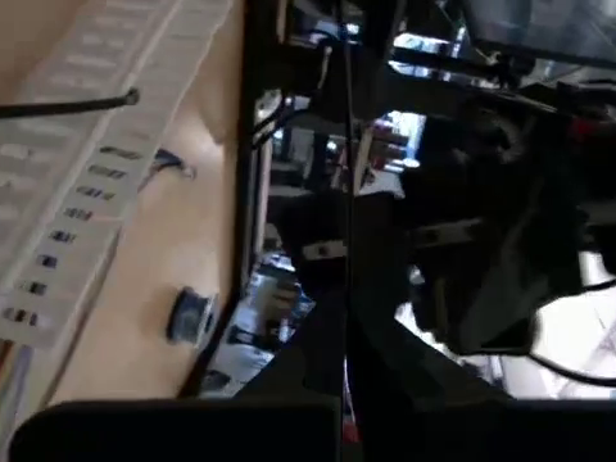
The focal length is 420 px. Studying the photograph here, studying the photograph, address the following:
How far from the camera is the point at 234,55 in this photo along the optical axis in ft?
1.472

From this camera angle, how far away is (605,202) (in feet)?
0.600

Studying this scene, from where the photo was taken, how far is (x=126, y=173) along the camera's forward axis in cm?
22.9

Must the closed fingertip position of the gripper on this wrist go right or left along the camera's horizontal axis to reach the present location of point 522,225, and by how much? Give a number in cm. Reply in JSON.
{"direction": "right", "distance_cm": 8.3}

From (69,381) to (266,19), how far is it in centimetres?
40.4

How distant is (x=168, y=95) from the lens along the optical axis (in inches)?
9.86

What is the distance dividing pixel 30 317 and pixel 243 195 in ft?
1.303

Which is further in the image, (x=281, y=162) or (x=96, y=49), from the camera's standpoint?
(x=281, y=162)

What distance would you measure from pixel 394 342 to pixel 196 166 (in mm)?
377

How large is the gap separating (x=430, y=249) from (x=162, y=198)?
25.1 centimetres

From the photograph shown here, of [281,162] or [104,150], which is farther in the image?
[281,162]

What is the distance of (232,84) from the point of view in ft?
1.524

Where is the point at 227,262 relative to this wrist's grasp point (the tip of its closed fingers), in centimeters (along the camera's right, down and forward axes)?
(-12.8, 2.8, 50.5)

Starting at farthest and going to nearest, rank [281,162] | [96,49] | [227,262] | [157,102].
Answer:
[281,162], [227,262], [157,102], [96,49]

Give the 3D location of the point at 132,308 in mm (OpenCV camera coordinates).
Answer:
(-150, 66, 353)

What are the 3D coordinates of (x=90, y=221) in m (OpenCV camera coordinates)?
(-0.114, -0.005, 0.216)

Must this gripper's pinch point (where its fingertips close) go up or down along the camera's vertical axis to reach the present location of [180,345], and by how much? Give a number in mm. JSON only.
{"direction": "down", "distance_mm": 119}

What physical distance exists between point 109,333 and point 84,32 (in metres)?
0.220

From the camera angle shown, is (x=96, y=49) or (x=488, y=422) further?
(x=96, y=49)

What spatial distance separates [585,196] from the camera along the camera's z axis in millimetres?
183

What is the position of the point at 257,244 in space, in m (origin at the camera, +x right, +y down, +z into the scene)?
(-0.087, 0.023, 0.710)

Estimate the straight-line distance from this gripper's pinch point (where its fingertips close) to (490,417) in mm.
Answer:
72

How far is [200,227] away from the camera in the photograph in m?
0.471

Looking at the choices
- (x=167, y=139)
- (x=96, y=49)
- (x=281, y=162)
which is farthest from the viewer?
(x=281, y=162)

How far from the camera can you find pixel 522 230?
0.179m

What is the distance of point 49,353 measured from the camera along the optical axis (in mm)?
259

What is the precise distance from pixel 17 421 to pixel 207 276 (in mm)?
299
